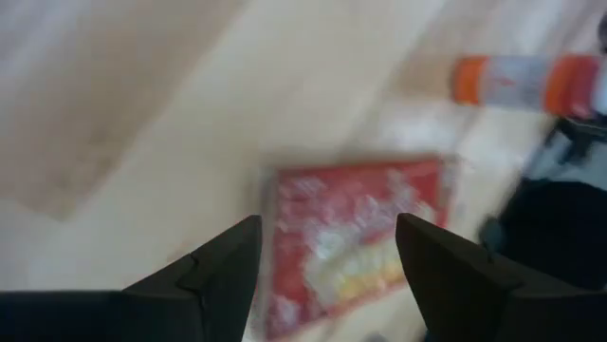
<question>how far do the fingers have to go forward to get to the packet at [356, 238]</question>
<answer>71 mm</answer>
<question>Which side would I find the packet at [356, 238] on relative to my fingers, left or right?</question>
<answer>right</answer>
